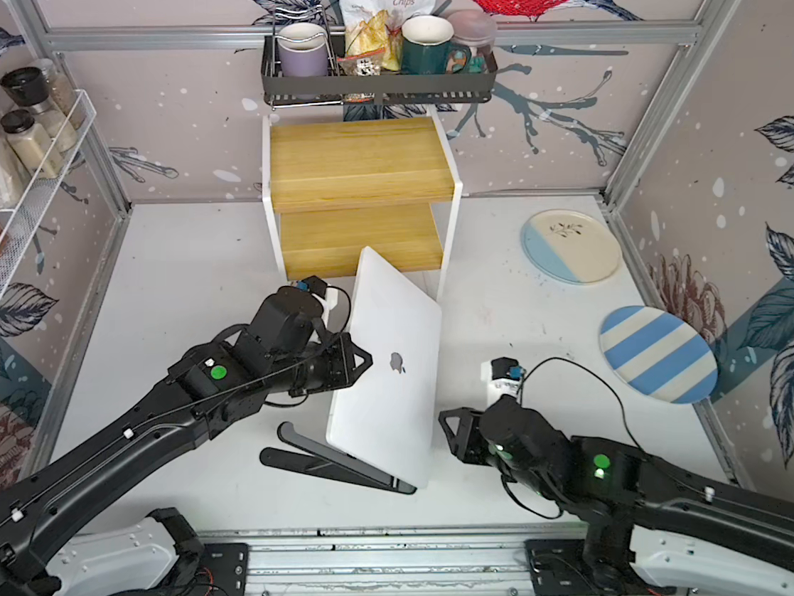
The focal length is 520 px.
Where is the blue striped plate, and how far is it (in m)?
(650, 351), 0.969 m
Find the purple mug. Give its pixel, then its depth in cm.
(304, 51), 82.2 cm
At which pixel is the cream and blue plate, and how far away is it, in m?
(569, 246), 1.141 m
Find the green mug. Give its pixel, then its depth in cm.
(426, 43), 81.1 cm
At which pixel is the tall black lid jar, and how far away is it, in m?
(27, 87), 0.789 m
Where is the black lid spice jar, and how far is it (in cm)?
(27, 138), 77.1 cm
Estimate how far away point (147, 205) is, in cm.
124.9
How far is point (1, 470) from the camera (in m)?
0.84
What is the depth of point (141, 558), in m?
0.58
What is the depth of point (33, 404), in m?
0.93
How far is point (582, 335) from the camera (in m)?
1.00
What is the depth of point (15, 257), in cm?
72.2
